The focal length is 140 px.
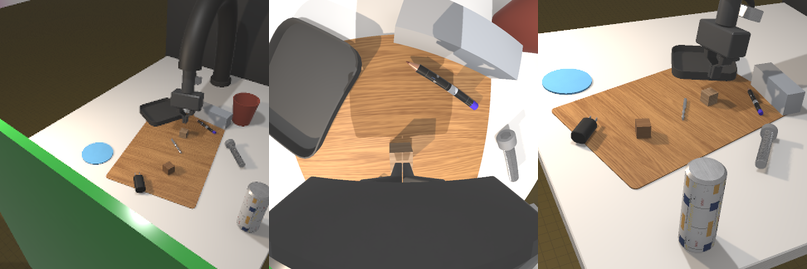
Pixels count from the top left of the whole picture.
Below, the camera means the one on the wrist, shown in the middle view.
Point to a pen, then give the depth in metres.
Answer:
[444, 84], 0.143 metres

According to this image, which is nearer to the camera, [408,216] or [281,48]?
[408,216]

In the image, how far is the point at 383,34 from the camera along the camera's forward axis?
128 mm

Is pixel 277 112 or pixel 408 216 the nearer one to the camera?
pixel 408 216

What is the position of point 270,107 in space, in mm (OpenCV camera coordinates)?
(-182, -37, 134)

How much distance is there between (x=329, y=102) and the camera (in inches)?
5.66

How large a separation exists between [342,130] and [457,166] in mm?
162

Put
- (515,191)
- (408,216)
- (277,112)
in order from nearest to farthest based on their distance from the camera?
(408,216)
(277,112)
(515,191)

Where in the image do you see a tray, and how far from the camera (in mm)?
[305, 84], 133 mm

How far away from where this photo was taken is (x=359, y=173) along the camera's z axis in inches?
7.20

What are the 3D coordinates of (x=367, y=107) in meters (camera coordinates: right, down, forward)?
(-0.040, -0.030, 0.154)

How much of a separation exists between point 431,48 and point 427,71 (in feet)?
0.08

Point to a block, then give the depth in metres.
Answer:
(458, 36), 0.091 metres

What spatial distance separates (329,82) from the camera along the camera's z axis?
13.6 centimetres

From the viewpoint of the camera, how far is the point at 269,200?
199 millimetres

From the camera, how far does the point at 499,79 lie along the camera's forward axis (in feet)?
0.51

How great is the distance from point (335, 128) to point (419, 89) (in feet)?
0.35

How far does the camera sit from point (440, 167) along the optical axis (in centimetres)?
19.1

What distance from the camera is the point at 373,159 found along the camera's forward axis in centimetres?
17.7

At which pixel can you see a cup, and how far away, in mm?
[518,27], 85 mm

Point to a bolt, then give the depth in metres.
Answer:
(509, 153), 0.173 metres

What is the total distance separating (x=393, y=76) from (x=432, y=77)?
1.61 inches

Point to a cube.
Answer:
(400, 154)
